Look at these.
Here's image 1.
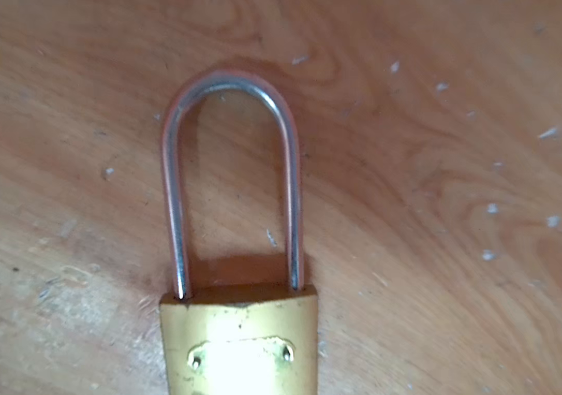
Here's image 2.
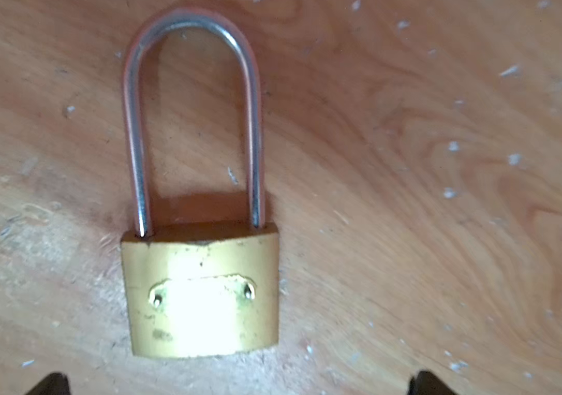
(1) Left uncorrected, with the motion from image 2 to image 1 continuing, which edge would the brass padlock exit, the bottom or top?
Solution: Bottom
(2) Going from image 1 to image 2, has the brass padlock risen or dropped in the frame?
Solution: Risen
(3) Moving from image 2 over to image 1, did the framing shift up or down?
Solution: Up
